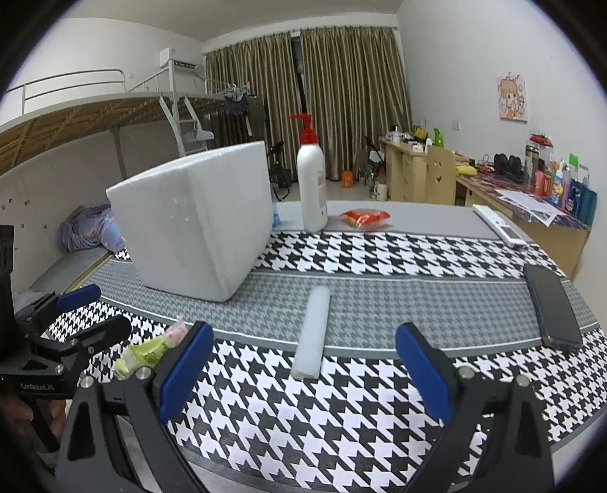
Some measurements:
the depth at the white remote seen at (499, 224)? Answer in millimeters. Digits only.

338

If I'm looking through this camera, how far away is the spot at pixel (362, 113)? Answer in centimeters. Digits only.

306.8

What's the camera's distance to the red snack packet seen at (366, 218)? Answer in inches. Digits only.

14.9

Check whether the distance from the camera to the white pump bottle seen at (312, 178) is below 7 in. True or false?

False

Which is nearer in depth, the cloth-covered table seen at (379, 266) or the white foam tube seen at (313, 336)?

white foam tube

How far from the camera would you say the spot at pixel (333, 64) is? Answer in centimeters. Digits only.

267.5

